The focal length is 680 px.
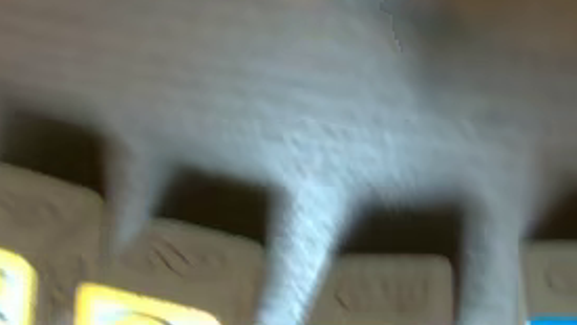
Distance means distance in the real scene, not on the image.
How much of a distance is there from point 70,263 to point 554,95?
0.112 m

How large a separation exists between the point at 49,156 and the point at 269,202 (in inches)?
2.10

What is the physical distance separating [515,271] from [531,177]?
0.024 metres

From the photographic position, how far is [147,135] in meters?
0.163

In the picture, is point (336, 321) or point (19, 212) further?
point (19, 212)

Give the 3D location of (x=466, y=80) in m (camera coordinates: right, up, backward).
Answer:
(0.037, 0.017, -0.138)

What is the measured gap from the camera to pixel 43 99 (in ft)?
0.546

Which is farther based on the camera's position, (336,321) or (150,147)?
(150,147)

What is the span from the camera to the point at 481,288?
155 millimetres

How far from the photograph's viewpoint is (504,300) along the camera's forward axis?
15.4 cm

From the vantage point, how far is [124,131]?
0.537 ft

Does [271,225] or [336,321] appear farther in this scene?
[271,225]

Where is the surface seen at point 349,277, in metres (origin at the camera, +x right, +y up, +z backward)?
(0.014, -0.025, -0.151)

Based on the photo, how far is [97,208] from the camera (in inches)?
6.70

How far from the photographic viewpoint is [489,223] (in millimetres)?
148

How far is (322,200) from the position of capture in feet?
0.516

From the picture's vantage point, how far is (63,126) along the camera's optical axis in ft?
0.550

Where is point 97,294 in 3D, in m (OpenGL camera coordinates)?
(-0.037, -0.026, -0.144)

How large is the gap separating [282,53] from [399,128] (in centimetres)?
3.0

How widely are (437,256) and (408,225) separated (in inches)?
0.41

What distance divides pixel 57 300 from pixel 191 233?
0.032 metres
